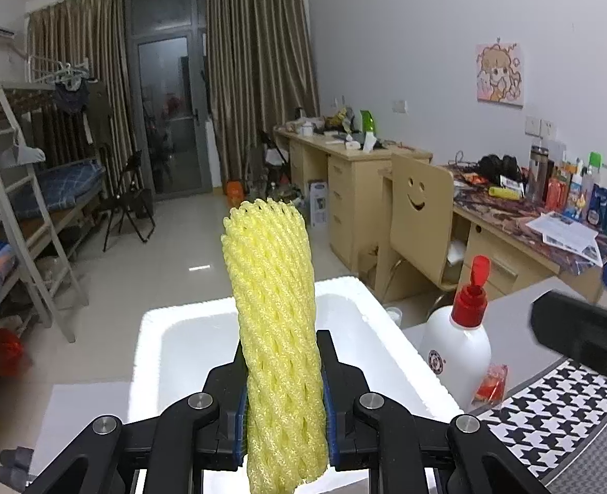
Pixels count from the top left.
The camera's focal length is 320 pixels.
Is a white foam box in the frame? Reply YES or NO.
YES

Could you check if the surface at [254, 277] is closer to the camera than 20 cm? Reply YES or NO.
YES

